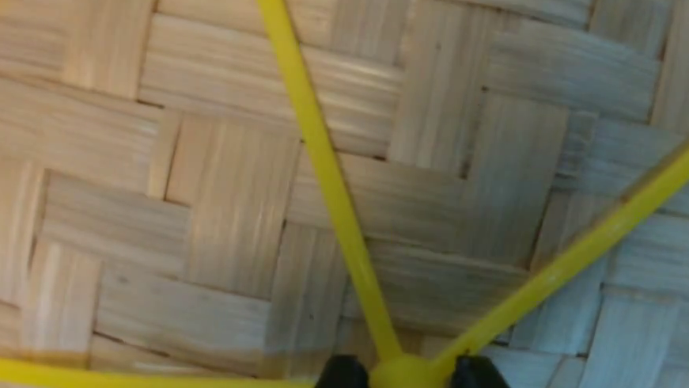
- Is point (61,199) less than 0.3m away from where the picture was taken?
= yep
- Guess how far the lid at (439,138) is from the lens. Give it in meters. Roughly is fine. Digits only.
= 0.12
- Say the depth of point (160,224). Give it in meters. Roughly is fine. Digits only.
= 0.12
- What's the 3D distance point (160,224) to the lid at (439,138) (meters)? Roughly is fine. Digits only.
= 0.05
